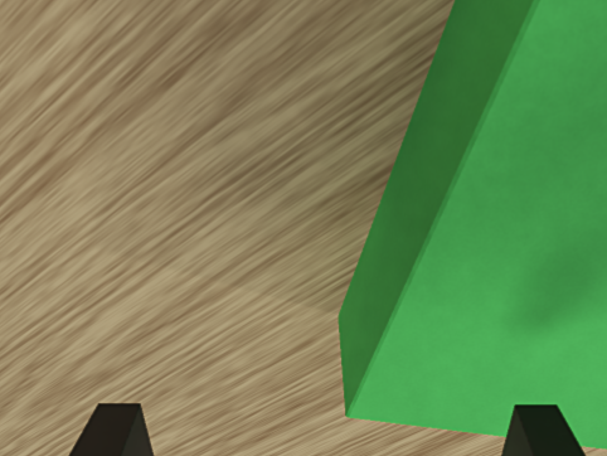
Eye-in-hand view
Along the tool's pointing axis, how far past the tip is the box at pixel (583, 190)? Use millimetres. Close to 27 millimetres.
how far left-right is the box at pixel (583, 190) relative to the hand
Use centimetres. Roughly 5.6 centimetres right for the box at pixel (583, 190).
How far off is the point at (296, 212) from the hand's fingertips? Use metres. Distance is 0.076 metres.
